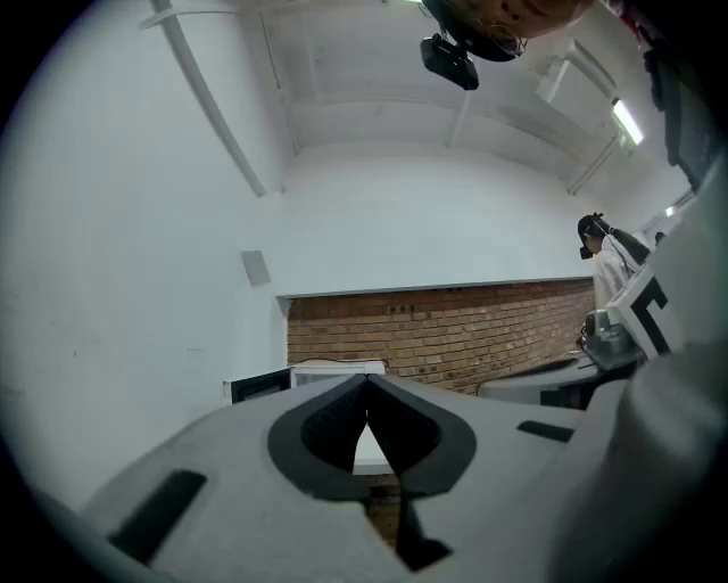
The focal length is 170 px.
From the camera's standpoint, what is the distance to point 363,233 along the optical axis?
113.7cm

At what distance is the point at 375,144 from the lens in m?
1.513

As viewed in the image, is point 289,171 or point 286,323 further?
point 289,171

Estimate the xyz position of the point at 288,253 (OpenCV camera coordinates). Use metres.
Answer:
(-0.519, -0.252, 1.107)

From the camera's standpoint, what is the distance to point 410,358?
3.398ft

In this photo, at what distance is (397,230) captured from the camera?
113.9 centimetres

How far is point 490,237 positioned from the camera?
1.122 meters

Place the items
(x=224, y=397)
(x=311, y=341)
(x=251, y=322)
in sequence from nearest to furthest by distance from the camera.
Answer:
(x=224, y=397) → (x=251, y=322) → (x=311, y=341)

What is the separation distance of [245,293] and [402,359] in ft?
3.488

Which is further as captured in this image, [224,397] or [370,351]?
[370,351]

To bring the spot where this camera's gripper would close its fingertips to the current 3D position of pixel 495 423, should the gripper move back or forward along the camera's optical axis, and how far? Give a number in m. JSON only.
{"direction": "back", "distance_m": 0.065}

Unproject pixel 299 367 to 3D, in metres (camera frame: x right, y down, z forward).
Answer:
(-0.288, 0.347, 0.703)

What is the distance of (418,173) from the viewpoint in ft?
4.384

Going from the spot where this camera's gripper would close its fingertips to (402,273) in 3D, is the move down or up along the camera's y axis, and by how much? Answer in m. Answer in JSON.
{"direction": "up", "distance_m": 0.154}

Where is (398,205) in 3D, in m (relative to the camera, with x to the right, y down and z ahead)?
(0.263, -0.642, 1.211)

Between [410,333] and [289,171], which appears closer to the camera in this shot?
[410,333]

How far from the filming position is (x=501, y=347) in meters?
1.014

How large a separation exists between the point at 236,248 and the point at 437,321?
4.440 feet

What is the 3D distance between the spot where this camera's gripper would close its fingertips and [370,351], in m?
1.010

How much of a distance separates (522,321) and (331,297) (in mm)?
1500

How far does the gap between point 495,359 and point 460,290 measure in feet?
1.842

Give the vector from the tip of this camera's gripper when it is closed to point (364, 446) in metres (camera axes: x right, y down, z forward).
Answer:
(-0.006, 0.479, 0.351)

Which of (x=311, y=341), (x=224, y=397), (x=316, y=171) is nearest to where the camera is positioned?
(x=224, y=397)

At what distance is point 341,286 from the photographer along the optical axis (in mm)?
1038

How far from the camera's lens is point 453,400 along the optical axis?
0.215ft

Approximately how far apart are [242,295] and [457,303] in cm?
141.6

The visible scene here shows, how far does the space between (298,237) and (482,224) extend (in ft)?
4.644
